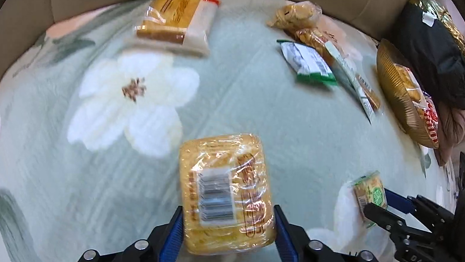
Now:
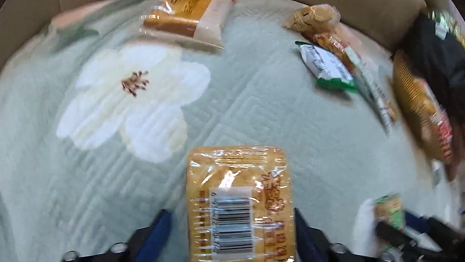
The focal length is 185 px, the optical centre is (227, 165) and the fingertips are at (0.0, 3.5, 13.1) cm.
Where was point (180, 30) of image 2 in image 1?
[171, 38]
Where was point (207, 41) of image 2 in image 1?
[195, 47]
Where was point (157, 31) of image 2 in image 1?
[150, 40]
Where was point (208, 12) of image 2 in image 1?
[195, 19]
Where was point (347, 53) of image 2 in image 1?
[327, 47]
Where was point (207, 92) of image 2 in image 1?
[198, 94]
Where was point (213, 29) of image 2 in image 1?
[200, 36]
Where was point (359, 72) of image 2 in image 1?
[339, 64]
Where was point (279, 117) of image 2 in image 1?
[262, 112]
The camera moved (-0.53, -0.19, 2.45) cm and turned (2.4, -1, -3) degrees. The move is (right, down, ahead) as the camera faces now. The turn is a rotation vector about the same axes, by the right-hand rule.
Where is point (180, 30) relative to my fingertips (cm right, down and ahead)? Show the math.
Match in image 1: (171, 38)
Lens distortion: too large to triangulate
Depth ≈ 13.7 cm
Right of the camera ≈ -4.4 cm
Down from the camera ≈ -12.8 cm
From the fingertips = (right, down, depth) - fingertips = (-4.4, -12.8, 13.7) - (0.0, 3.5, 13.1) = (-4.4, -16.3, 0.6) cm
Between the fingers? no
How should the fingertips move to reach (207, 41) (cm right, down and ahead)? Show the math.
Match in image 1: (195, 47)
Lens distortion: significant, but it mostly cancels in the depth
Corrected for the turn = (195, 47) rotated by (-2.4, 1, 3) degrees = (205, 57)
Disparity in y = 57 - 41 = 16 px
Pixels from centre = 57 - 165 = -108 px
Depth = (focal length × move down - pixels from centre × move ahead) / disparity = (185 × (-0.19) - (-108) × 2.45) / 16 = (-35.15 - (-264.6)) / 16 = 229.45 / 16 = 14.3 cm
Right of the camera ≈ -1.9 cm
Down from the camera ≈ -11.4 cm
From the fingertips = (right, down, depth) - fingertips = (-1.9, -11.4, 14.3) - (0.0, 3.5, 13.1) = (-1.9, -14.9, 1.2) cm
Between the fingers? no
